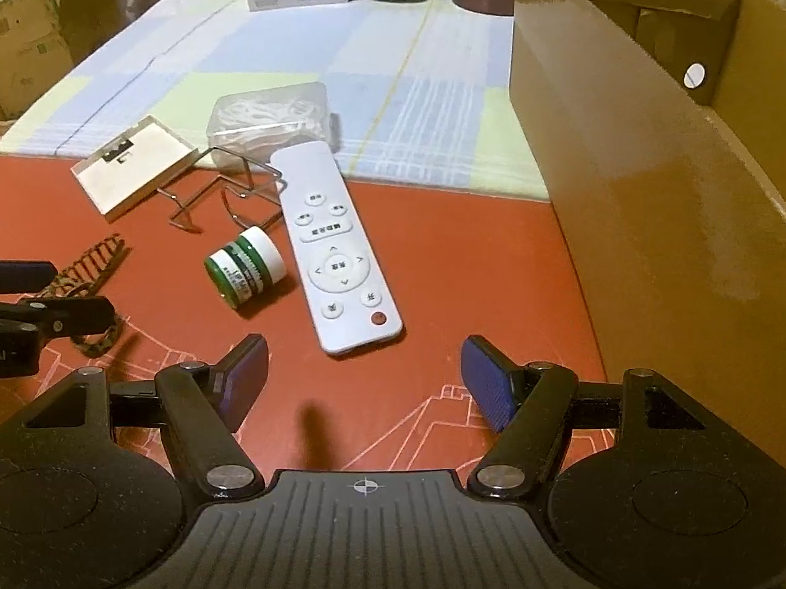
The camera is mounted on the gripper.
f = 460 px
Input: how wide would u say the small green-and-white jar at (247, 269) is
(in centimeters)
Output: 3.6 cm
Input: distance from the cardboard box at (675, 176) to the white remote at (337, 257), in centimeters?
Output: 16.2 cm
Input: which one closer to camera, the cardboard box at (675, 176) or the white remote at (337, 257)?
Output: the cardboard box
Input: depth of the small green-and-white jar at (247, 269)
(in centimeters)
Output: 21.8 cm
